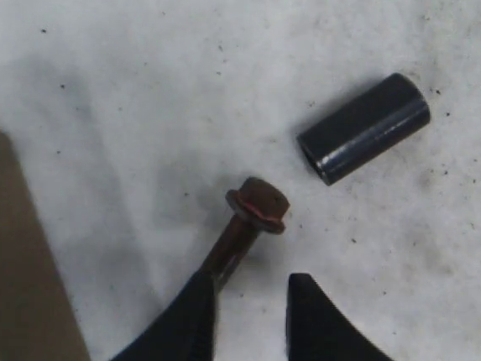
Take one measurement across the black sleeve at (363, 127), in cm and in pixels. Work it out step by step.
True size ≈ 1.7 cm
Endpoints: (348, 102), (380, 153)
Size in the image = √((380 - 348)² + (153 - 102)²) = 60 px
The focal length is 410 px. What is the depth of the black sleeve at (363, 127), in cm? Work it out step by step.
Distance from the camera = focal length · true size / size in the image = 410 · 1.7 / 60 = 11.6 cm
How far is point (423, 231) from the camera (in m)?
0.134
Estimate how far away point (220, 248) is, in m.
0.128
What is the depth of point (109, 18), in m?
0.129
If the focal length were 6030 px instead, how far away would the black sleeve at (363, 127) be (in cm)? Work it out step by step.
Distance from the camera = focal length · true size / size in the image = 6030 · 1.7 / 60 = 170.8 cm
